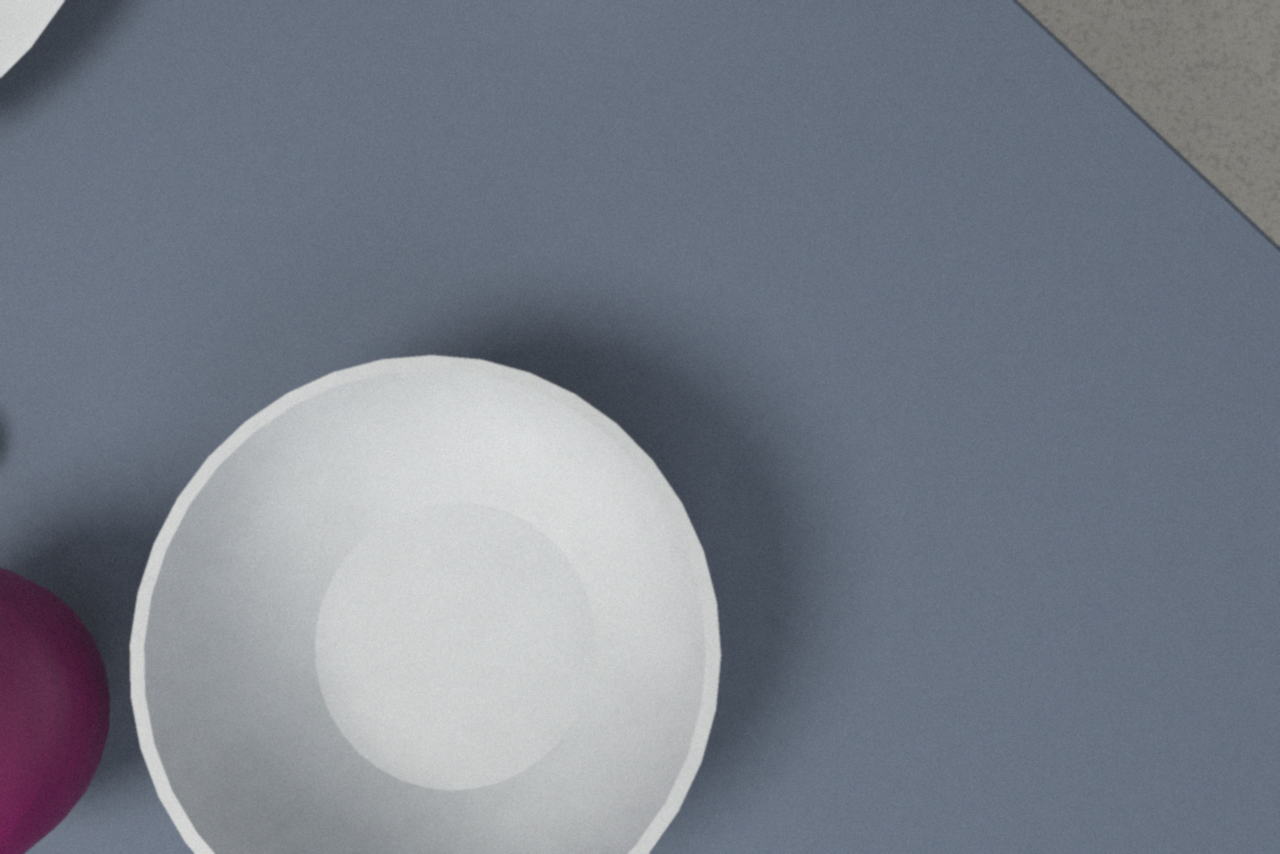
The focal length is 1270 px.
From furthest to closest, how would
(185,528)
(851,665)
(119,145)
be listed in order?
(119,145), (851,665), (185,528)

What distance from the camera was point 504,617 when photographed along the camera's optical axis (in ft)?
0.96

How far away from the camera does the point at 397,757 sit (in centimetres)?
29.1

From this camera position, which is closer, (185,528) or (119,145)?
(185,528)

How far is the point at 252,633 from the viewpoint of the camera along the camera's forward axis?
0.29 meters

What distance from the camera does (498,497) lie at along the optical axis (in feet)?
0.97

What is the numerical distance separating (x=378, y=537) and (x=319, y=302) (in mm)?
60

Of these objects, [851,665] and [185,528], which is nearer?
[185,528]

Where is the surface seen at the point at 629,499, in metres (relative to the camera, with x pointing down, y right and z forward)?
(0.016, -0.002, 0.278)

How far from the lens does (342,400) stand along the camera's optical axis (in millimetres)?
276

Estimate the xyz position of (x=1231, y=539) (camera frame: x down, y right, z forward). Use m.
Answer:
(0.026, 0.135, 0.289)

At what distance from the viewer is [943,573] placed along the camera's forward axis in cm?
29.3

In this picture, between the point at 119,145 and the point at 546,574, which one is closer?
the point at 546,574

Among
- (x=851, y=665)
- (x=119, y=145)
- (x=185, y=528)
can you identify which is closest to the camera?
(x=185, y=528)

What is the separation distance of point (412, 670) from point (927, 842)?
12.3 cm

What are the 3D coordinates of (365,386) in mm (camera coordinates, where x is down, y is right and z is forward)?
(-9, -59, 273)

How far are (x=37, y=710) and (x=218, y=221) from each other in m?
0.12

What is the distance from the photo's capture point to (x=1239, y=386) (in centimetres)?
29.4

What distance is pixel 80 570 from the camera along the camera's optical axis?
306 millimetres

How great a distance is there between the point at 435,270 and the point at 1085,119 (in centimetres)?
16.1

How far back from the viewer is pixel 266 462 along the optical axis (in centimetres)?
27.9

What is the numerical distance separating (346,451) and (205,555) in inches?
1.49

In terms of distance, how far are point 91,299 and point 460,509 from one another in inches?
4.26
